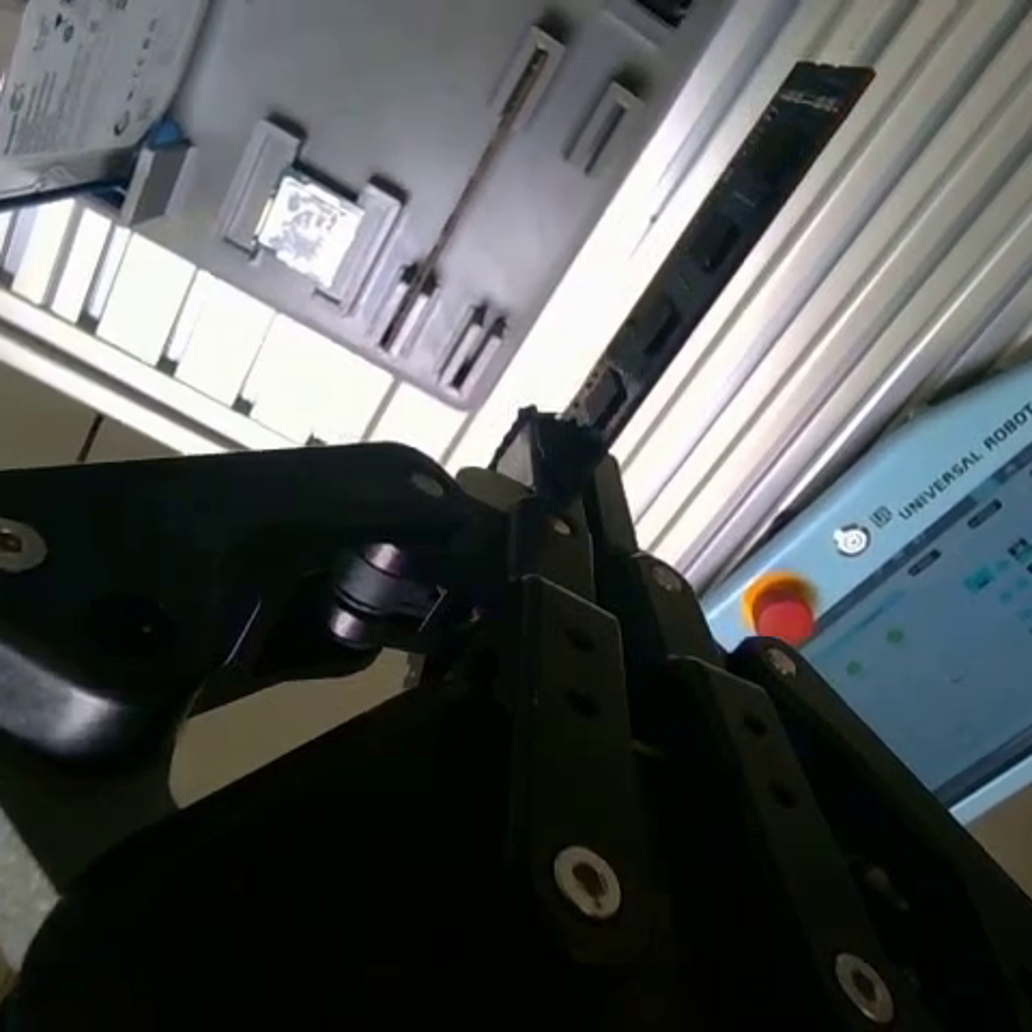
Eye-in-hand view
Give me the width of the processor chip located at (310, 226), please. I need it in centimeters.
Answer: 3.7
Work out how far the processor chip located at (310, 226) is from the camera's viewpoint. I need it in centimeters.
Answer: 35.9
